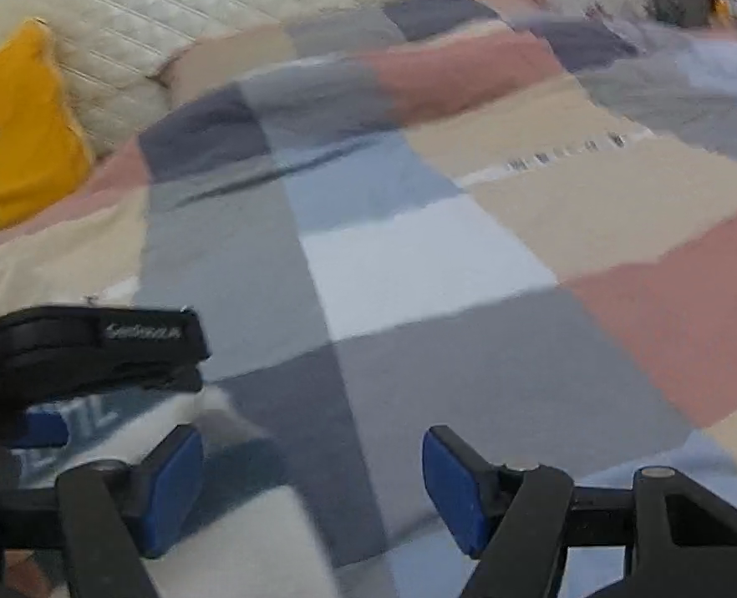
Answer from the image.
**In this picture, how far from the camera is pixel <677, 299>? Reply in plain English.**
From the lens, pixel <677, 299> is about 36.0 centimetres away.

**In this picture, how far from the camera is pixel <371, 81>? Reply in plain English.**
From the lens, pixel <371, 81> is about 74.7 centimetres away.

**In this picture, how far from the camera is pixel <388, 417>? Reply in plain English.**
From the lens, pixel <388, 417> is about 32.6 centimetres away.

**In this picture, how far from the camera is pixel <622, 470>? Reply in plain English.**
From the lens, pixel <622, 470> is about 25.6 centimetres away.

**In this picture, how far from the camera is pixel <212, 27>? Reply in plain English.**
From the lens, pixel <212, 27> is about 98.5 centimetres away.

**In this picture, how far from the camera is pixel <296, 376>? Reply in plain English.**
From the lens, pixel <296, 376> is about 37.4 centimetres away.

